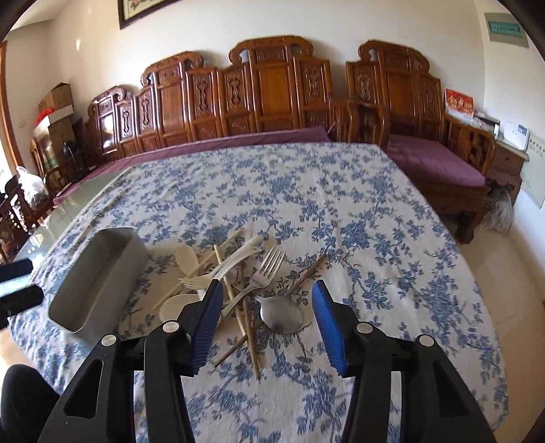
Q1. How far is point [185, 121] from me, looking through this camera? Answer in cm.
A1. 129.2 centimeters

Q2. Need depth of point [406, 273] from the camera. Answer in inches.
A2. 10.3 inches

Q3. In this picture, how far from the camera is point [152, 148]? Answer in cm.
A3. 139.3 centimeters

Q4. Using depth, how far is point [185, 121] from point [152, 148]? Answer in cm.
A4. 34.7 centimeters

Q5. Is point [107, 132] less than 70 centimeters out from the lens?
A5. No

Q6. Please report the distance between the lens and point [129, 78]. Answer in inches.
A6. 46.0 inches

